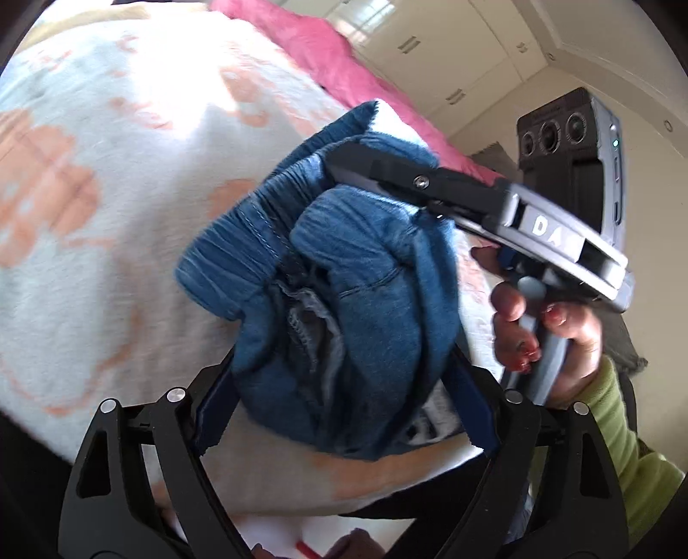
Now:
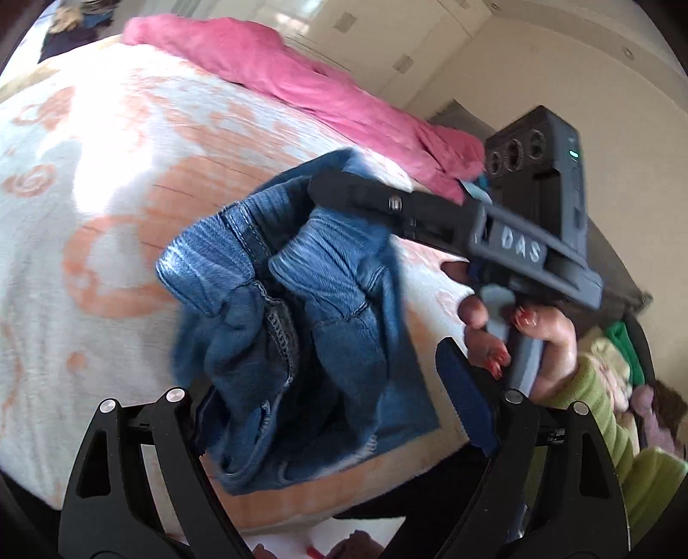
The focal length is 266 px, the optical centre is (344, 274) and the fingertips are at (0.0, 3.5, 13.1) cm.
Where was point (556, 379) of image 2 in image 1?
[578, 378]
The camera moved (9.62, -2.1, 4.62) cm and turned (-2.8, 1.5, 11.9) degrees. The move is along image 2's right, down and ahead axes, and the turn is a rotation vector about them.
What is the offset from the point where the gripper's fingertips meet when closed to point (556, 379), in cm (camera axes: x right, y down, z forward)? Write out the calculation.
Match in image 1: (578, 378)
Lens distortion: large, but it mostly cancels out here
Without the rotation = (578, 378) rotated by (2.8, -1.5, -11.9) degrees = (577, 314)
Parallax in y = 314 - 379 = -65 px
Pixels from centre = 314 - 274 = 40 px
Depth = (focal length × move down - pixels from centre × move ahead) / parallax = (266 × (-2.1) - 40 × 4.62) / (-65) = (-558.6 - 184.8) / (-65) = -743.4 / (-65) = 11.4 cm
Right of the camera ≈ 13.0 cm
Down from the camera ≈ 6.5 cm
Offset = (right, down, depth) - fingertips = (13.0, 6.5, 11.4) - (0.0, 3.5, 13.1) = (13.0, 3.0, -1.7) cm
Would closing now pinch that exact spot? no
